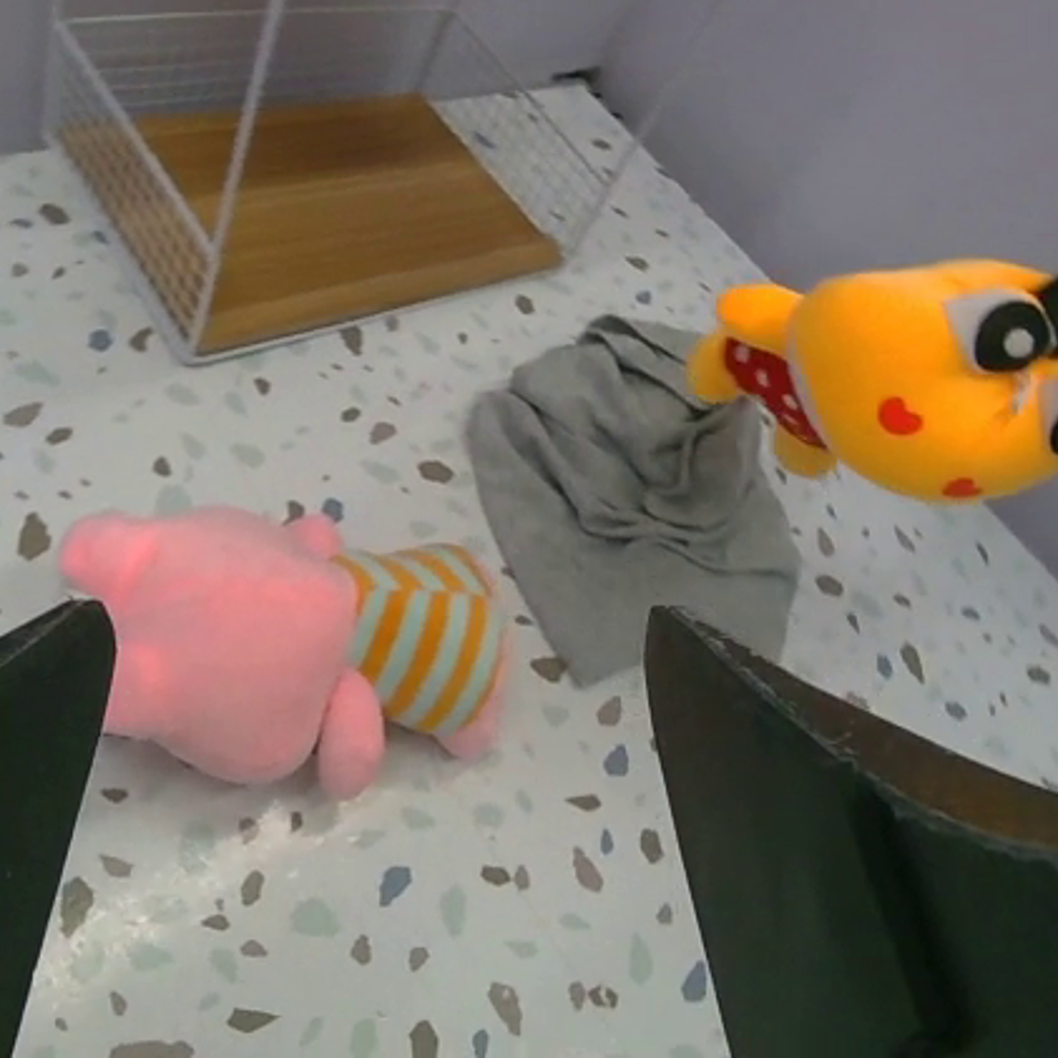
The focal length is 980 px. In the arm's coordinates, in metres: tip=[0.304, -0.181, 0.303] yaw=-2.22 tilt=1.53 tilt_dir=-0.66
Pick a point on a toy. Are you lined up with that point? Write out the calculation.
Toy: pixel (953, 380)
Spot straight below the gripper: (159, 1003)
Error right in the image ~ 0.224 m
Error up in the image ~ 0.168 m
Image right, in the arm's axes = (cos(yaw), sin(yaw)) = (cos(-2.22), sin(-2.22)) = (-0.605, -0.797)
Image up, in the arm's axes = (-sin(yaw), cos(yaw)) = (0.797, -0.605)
Move = error right * image right + error up * image up = 0.224 * (-0.605, -0.797) + 0.168 * (0.797, -0.605) = (-0.002, -0.280) m
New position = tip + move = (0.304, -0.181) + (-0.002, -0.280) = (0.302, -0.461) m
Length of the move = sqrt((-0.002)**2 + (-0.280)**2) = 0.280 m
Lined up (within 0.02 m)? 0.280 >= 0.02, so no
